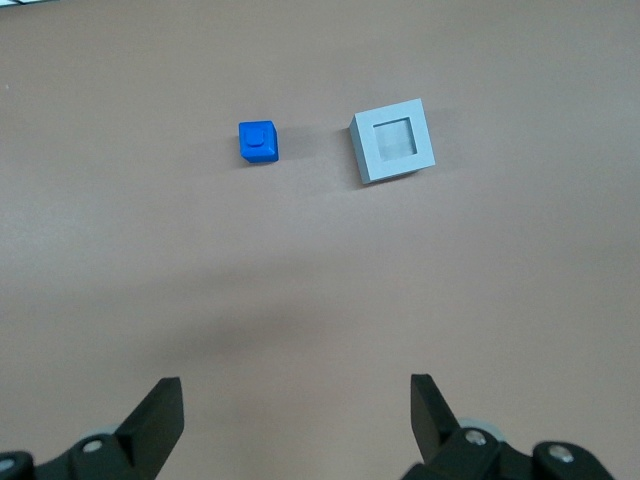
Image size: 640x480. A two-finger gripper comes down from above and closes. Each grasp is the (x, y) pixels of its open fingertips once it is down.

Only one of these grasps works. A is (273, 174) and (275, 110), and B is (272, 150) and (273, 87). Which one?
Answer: A

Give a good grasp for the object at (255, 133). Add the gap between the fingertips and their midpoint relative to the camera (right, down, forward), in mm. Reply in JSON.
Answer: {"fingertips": [[235, 144], [282, 141]], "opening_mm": 66, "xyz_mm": [-93, -139, 545]}

